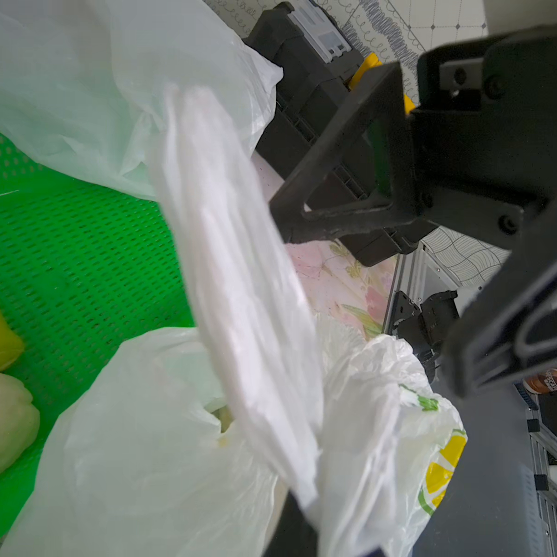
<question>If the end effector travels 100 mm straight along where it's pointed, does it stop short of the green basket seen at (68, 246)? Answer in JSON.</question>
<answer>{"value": true}</answer>
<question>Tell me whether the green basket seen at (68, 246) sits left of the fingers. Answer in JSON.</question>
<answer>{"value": true}</answer>
